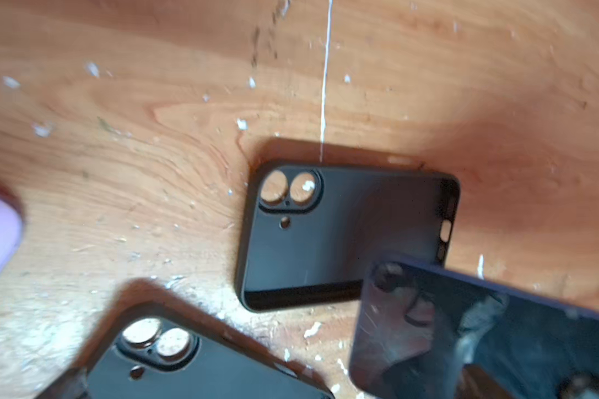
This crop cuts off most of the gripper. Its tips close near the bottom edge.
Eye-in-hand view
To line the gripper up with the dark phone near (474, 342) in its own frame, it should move 97 mm to the right and 55 mm down.
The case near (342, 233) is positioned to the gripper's right.
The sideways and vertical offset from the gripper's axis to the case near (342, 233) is 44 mm to the right and 34 mm down.
